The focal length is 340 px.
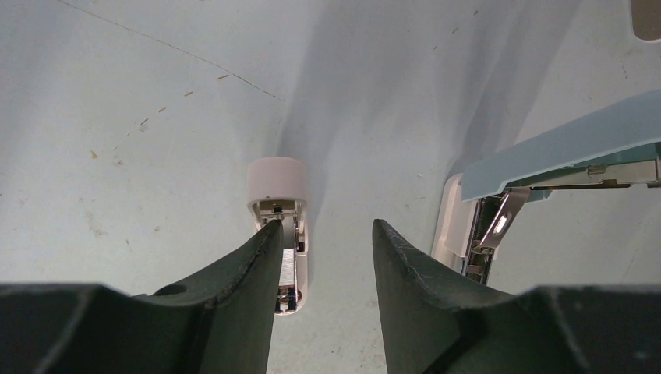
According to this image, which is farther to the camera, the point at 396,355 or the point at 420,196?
the point at 420,196

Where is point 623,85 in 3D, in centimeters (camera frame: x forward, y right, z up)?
(20.5, 18.0, 6.3)

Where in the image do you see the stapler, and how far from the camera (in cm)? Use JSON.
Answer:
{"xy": [561, 148], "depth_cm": 11.8}

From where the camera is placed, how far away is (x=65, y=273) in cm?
17.7

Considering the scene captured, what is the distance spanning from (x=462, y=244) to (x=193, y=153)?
151 millimetres

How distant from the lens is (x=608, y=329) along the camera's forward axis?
0.032 meters

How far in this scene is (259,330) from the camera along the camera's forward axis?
0.100 metres

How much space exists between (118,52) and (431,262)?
0.173 metres

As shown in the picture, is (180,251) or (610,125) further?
(180,251)

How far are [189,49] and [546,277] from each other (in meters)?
0.256

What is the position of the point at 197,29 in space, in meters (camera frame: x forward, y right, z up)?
(0.166, -0.068, 0.079)

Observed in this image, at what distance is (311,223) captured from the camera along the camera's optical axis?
192mm

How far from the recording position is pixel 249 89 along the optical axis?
17.4 cm

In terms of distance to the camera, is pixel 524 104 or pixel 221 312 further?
pixel 524 104

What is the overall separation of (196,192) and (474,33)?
177 millimetres

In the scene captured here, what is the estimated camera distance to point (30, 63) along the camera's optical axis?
0.158 metres

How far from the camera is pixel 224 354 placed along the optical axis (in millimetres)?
69

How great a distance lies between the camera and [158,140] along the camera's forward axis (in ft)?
0.565
